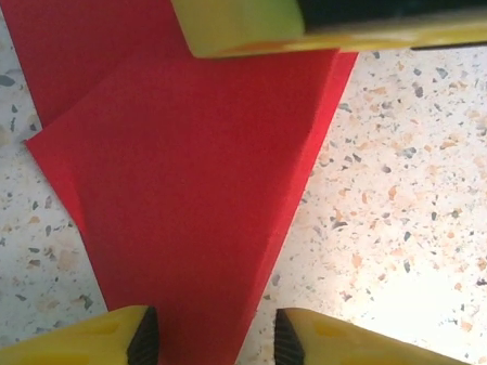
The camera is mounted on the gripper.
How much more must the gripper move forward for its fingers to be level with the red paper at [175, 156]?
approx. 32 millimeters
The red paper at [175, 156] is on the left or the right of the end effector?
left
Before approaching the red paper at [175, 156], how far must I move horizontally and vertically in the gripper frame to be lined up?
left: 11 millimeters, then up: 27 millimeters
